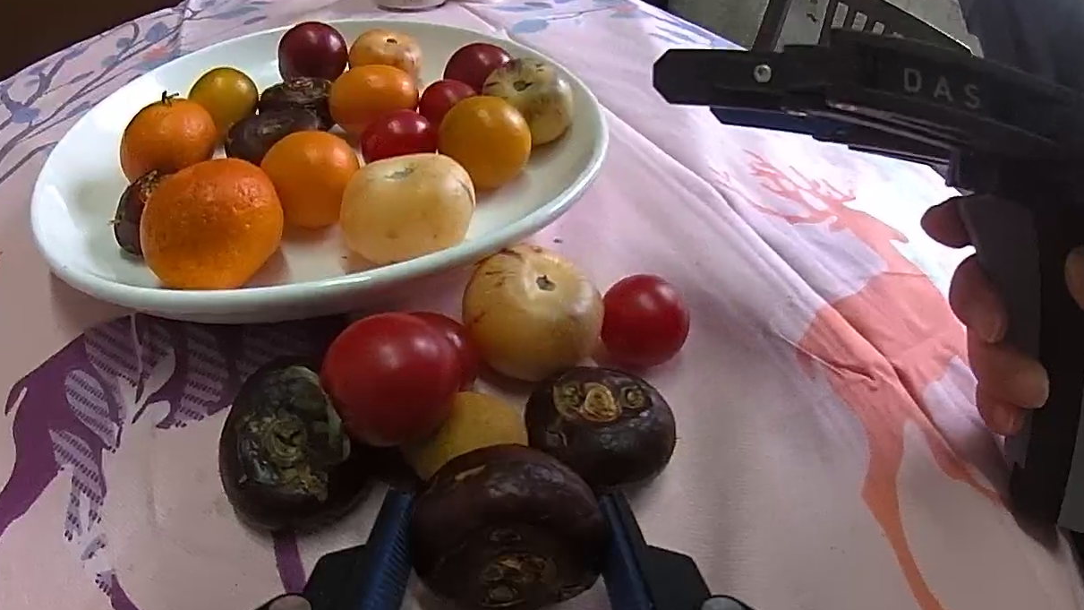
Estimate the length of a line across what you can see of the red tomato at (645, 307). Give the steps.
Physical size ≈ 2.9 cm
Edges: (645, 274), (645, 366)
Size in pixels = 366 - 274 = 92 px
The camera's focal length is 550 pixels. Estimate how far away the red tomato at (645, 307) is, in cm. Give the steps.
Distance = focal length · physical size / size in pixels = 550 · 2.9 / 92 = 17.3 cm
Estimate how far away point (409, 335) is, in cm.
11.7
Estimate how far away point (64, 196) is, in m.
0.169
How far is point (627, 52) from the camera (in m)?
0.350
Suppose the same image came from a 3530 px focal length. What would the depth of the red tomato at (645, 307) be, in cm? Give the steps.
Distance = focal length · physical size / size in pixels = 3530 · 2.9 / 92 = 111.3 cm
